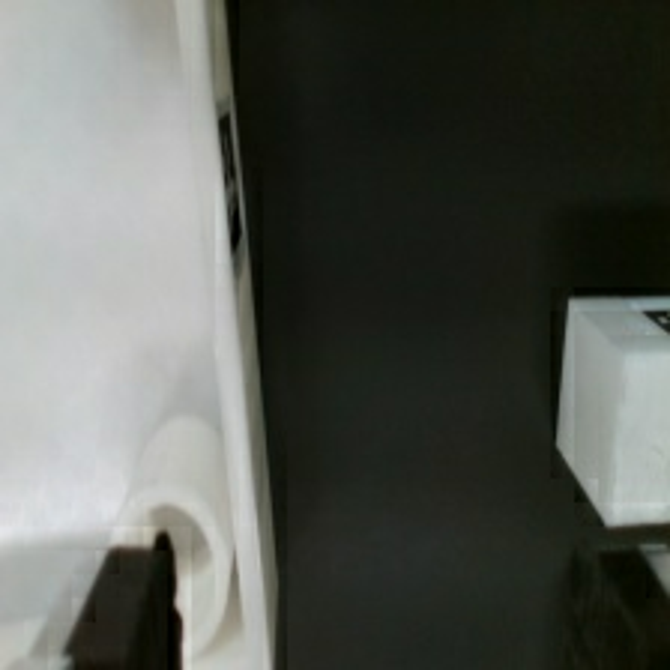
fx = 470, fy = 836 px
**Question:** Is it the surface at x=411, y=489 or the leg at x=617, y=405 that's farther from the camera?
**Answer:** The surface at x=411, y=489

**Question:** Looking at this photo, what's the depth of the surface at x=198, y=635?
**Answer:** 13.4 cm

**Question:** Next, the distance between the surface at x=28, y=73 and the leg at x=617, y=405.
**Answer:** 17.1 cm

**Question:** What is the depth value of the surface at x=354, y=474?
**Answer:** 16.1 cm

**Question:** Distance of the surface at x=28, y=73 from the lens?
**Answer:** 13.1 cm

